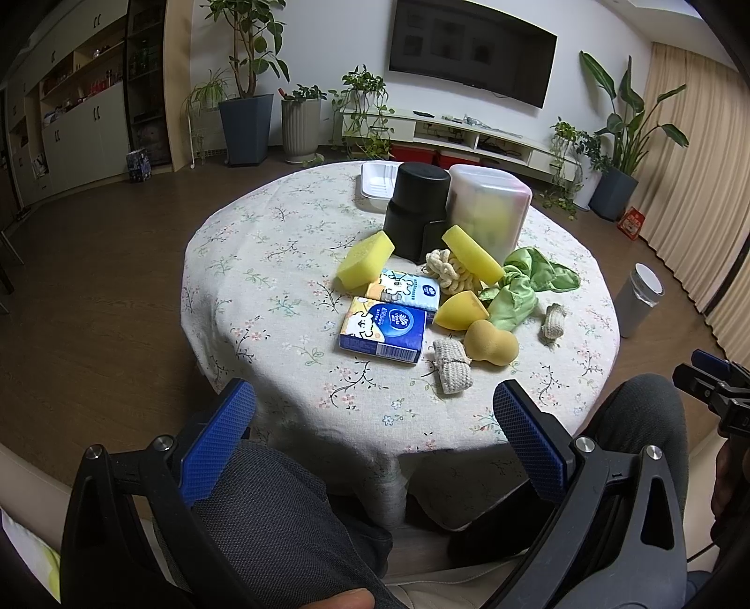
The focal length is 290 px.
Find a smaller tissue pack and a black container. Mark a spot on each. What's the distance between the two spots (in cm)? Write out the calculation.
Smaller tissue pack: pixel (406, 293), depth: about 29.7 cm
Black container: pixel (415, 208), depth: about 34.6 cm
Difference across the image: about 10.9 cm
Depth difference = 34.6 - 29.7 = 4.9 cm
Distance = sqrt(difference across the image^2 + depth difference^2) = sqrt(10.9^2 + 4.9^2) = 12.0 cm
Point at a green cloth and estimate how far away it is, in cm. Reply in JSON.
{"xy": [521, 291], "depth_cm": 29.4}
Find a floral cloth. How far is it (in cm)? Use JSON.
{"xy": [281, 280], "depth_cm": 33.1}
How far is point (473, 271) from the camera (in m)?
0.301
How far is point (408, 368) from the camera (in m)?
0.263
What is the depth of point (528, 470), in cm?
7.3
